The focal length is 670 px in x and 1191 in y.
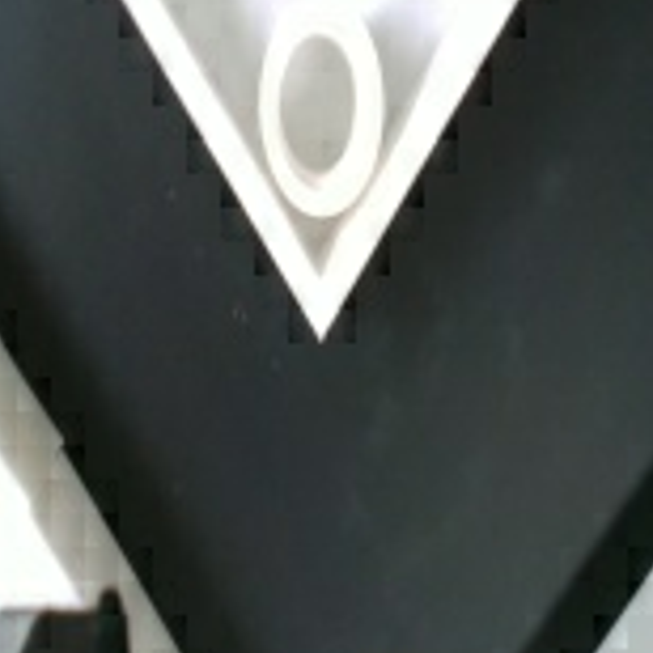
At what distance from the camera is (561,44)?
206 millimetres

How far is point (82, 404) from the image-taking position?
0.20 metres

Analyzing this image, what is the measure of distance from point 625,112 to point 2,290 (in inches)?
7.57

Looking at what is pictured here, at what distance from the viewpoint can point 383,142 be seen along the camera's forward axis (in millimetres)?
192

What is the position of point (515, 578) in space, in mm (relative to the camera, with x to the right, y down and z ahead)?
(64, 48, 225)

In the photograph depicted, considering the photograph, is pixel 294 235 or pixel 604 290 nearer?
pixel 294 235

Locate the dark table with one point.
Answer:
(392, 472)

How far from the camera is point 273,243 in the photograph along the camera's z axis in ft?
0.57

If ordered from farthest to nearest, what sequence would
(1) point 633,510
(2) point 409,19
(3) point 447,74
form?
1. (1) point 633,510
2. (2) point 409,19
3. (3) point 447,74

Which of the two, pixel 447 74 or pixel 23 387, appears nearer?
pixel 447 74

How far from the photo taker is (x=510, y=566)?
22.4 centimetres

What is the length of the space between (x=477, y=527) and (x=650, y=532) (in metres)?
0.06

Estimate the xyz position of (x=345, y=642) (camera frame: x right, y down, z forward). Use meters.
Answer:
(0.006, 0.059, 0.222)

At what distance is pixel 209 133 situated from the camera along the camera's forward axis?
0.17 metres

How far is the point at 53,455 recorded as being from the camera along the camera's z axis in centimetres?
19.9

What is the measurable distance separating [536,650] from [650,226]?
0.09 meters

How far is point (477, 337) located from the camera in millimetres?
214

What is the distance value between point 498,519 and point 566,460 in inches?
1.01
